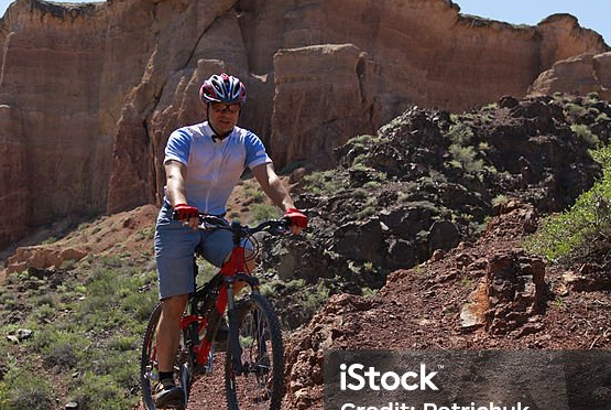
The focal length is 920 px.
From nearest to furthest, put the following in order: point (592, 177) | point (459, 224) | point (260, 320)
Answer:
point (260, 320)
point (459, 224)
point (592, 177)

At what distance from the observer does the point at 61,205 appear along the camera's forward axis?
37.5 meters

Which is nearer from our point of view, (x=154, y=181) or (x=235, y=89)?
(x=235, y=89)

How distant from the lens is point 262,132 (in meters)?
30.6

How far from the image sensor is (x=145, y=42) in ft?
118

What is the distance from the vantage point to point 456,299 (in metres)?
7.58

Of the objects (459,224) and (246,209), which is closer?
(459,224)

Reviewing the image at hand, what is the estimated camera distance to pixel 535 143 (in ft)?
55.9

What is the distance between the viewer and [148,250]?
26.6 meters

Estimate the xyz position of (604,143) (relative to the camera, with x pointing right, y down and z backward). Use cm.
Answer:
(541, -109, -1747)

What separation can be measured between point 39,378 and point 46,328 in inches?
171

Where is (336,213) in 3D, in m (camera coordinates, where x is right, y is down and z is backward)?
(0.48, 0.13, -14.66)

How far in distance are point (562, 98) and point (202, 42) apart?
15.9 meters

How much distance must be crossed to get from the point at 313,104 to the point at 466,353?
76.5 feet

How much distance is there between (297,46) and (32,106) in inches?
502

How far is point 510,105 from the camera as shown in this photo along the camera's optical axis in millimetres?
19115

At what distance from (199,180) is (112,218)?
89.5 feet

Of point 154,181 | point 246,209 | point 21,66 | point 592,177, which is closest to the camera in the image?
point 592,177

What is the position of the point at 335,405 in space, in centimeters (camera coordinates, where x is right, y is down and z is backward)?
(19, 129, -593)

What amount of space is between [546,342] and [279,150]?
923 inches

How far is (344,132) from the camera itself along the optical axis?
28.7m

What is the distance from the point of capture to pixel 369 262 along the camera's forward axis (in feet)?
43.3

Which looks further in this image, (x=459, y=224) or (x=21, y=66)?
(x=21, y=66)
